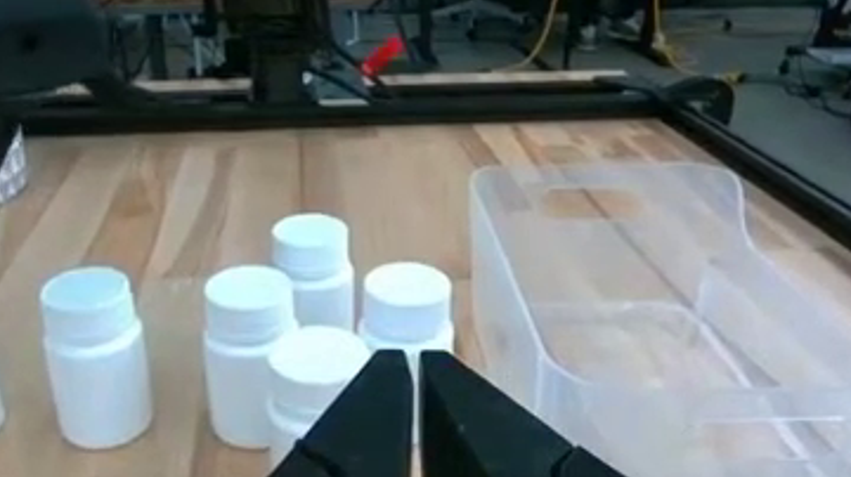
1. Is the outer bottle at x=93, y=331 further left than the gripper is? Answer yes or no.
Yes
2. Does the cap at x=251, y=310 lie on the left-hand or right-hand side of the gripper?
Left
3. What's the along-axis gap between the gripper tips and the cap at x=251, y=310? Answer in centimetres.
18.0 cm
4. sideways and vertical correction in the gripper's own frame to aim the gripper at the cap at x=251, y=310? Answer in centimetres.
5.2 cm to the left, then 6.8 cm down
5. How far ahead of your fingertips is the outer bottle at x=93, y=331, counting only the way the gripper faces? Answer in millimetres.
180 mm
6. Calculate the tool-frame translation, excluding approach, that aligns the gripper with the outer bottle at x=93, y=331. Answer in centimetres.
11.5 cm to the left, then 7.8 cm down
